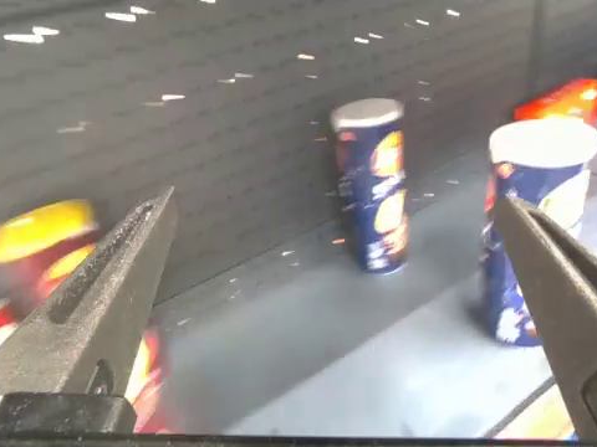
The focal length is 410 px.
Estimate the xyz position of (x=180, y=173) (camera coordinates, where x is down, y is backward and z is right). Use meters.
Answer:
(-0.052, -0.425, -0.121)

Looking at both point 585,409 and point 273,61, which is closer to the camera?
point 585,409

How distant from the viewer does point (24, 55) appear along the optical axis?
327mm

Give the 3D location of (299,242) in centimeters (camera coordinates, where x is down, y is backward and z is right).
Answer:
(2.6, -53.2, 0.1)

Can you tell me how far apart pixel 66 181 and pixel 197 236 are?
0.140m

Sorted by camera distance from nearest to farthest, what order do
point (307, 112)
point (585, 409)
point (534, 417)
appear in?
point (585, 409), point (534, 417), point (307, 112)

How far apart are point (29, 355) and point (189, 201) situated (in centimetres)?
38.1

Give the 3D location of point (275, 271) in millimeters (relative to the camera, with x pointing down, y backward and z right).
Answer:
(63, -529, -30)

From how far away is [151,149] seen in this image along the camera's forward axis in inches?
15.80

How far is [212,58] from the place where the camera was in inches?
15.72

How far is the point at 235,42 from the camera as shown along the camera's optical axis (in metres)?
0.405

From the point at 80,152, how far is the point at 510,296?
40.9 centimetres

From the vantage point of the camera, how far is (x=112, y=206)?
400 mm

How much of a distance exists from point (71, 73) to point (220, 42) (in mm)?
136

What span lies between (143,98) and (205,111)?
6.0 centimetres

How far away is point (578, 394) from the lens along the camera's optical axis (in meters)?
0.083

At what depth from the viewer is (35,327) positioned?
2.93 inches

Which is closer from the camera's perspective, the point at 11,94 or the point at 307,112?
the point at 11,94

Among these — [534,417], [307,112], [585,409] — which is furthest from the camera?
[307,112]

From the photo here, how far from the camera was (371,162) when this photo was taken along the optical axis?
0.438 metres

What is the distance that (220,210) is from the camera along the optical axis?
1.518 feet

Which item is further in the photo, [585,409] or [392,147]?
[392,147]

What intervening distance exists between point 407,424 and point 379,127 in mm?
278
